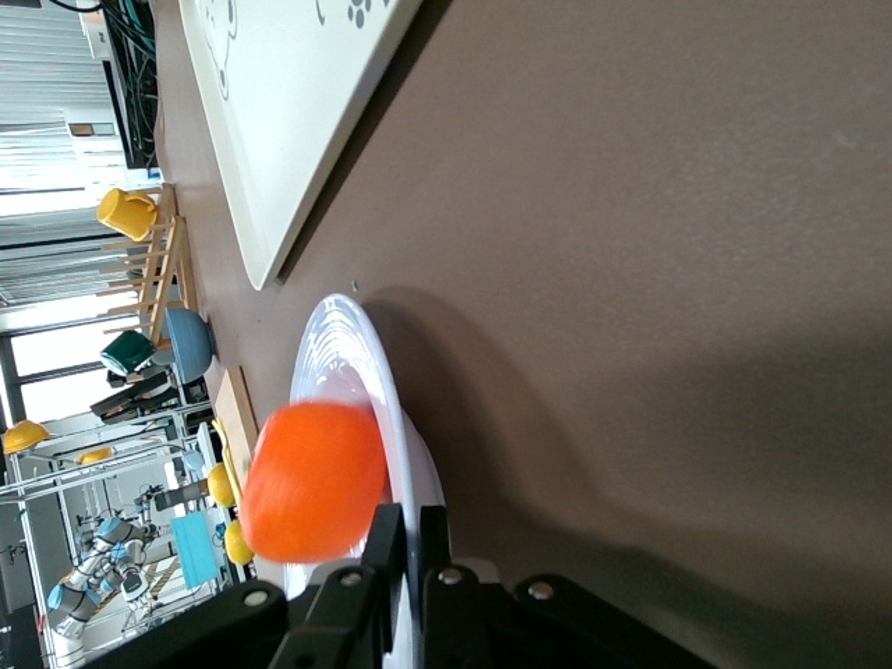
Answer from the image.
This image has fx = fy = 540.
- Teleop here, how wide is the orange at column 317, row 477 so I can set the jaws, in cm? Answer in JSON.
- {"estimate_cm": 5.3}
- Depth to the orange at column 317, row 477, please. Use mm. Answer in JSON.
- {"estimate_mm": 195}
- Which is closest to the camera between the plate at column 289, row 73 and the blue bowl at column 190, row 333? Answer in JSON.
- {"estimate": "plate"}
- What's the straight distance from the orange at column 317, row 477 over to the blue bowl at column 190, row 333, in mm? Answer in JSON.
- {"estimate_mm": 787}
